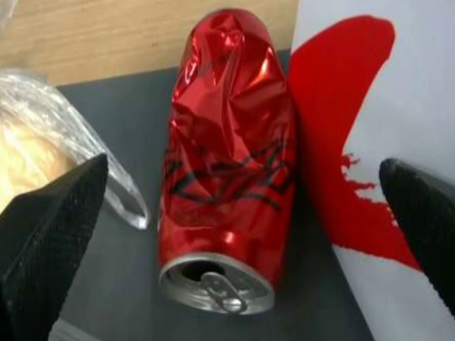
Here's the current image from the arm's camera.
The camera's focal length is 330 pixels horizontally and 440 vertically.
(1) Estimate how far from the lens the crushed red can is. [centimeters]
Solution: Maybe 16.5 cm.
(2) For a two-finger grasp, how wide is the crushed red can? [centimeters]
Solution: Around 6.9 cm, I'd say.
